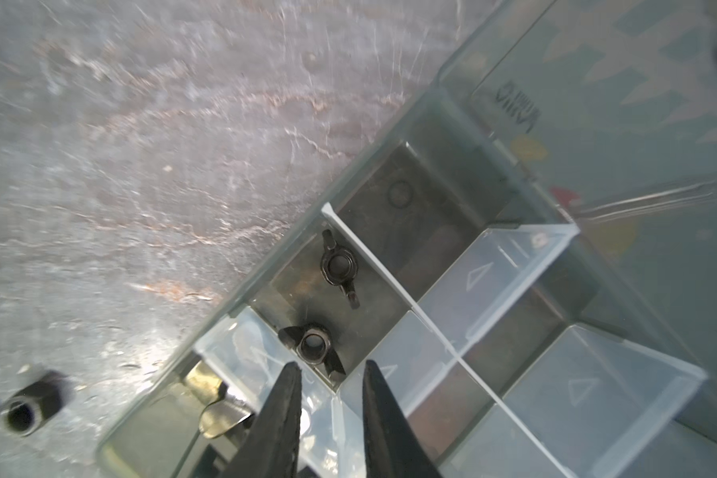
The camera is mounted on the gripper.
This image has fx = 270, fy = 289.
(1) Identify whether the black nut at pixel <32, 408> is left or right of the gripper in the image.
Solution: Left.
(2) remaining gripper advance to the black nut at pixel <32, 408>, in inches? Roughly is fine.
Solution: 1 inch.
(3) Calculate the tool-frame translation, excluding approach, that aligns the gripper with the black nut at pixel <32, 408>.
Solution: Left by 6.3 inches, then down by 2.1 inches.
